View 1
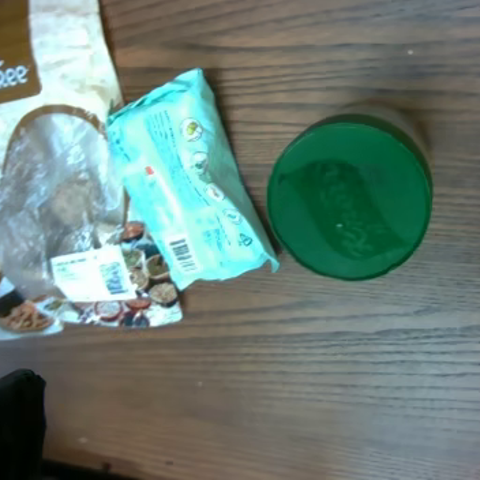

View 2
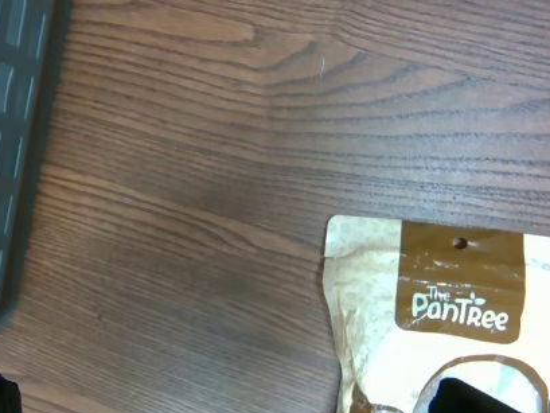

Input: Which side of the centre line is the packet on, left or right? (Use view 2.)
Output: Right.
